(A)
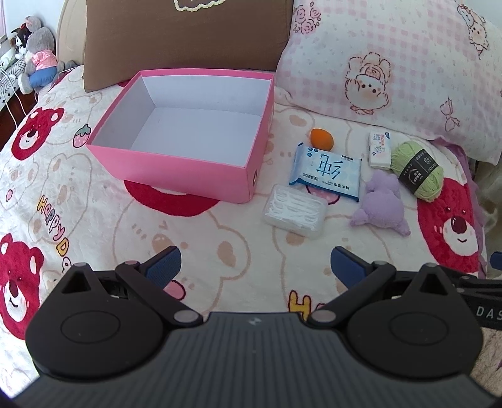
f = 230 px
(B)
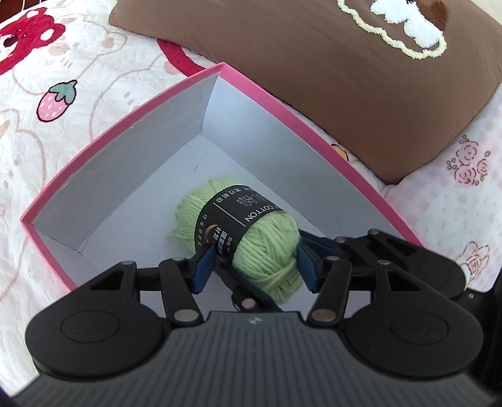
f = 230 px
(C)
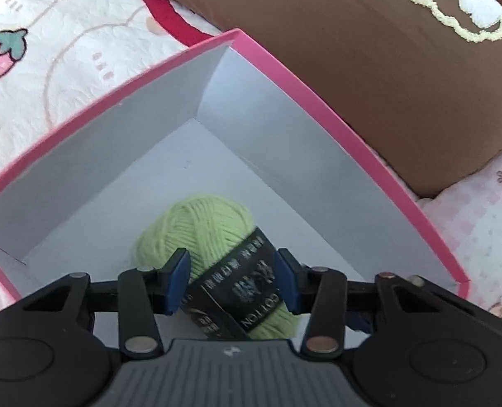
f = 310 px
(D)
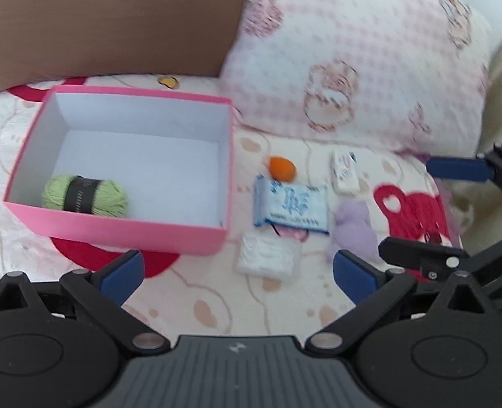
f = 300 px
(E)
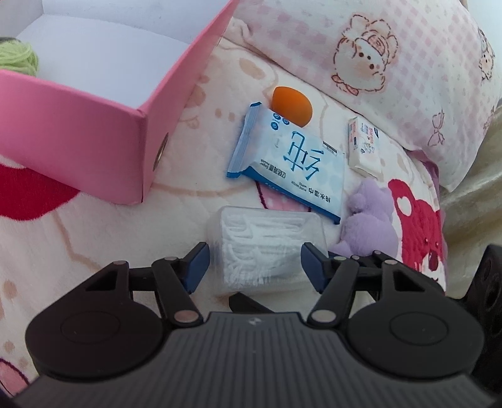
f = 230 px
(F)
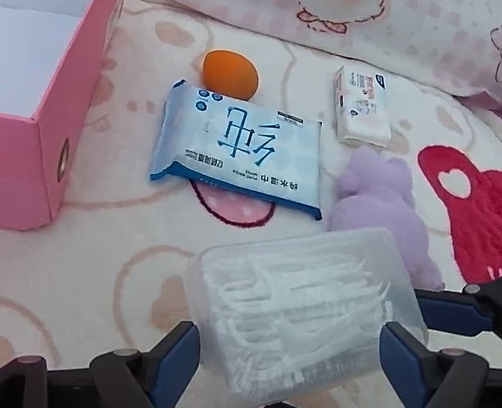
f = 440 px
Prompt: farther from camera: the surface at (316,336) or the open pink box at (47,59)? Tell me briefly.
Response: The open pink box at (47,59) is the farther one.

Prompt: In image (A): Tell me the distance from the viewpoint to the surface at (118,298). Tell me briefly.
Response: Looks like 62 millimetres.

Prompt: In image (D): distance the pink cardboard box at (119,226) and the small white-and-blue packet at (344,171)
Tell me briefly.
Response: It's about 386 millimetres.

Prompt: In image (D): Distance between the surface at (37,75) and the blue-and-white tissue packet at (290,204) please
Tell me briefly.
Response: I get 551 millimetres.

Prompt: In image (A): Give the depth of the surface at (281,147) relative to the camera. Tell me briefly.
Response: Its depth is about 429 millimetres.

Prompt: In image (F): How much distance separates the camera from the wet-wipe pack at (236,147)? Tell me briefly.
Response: Estimated at 305 millimetres.

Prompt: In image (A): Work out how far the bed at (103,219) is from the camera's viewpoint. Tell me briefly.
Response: 364 millimetres.

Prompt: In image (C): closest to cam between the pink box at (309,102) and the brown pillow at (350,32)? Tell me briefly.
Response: The pink box is closer.

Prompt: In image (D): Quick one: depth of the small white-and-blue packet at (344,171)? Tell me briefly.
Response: Around 526 millimetres.

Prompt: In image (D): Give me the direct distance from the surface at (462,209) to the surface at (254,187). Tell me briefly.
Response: Roughly 780 millimetres.

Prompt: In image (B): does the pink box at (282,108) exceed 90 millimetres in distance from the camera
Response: Yes.

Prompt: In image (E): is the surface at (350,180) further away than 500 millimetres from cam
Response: No.

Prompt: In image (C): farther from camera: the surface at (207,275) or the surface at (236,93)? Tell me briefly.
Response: The surface at (236,93) is further.

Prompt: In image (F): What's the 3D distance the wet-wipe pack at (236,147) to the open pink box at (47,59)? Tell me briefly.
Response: 169 millimetres or so.

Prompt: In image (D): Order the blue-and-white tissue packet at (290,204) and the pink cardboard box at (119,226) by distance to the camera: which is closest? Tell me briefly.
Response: The pink cardboard box is nearer the lens.

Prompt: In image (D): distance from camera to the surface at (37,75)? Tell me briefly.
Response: Estimated at 456 millimetres.

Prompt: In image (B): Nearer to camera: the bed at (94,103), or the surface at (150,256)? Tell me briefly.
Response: The surface at (150,256) is closer.

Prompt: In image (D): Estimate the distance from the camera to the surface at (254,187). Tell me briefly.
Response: I'd estimate 494 millimetres.

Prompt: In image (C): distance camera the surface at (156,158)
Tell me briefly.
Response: Close to 249 millimetres.

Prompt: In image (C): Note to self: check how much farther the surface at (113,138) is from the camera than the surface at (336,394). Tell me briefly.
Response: The surface at (113,138) is 121 millimetres farther back.

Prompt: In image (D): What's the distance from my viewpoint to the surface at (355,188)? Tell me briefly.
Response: Estimated at 515 millimetres.

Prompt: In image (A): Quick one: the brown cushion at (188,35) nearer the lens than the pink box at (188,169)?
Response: No.

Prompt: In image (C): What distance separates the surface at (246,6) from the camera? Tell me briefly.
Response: I'd say 295 millimetres.

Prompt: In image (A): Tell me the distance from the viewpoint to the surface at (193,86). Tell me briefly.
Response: It's about 426 millimetres away.

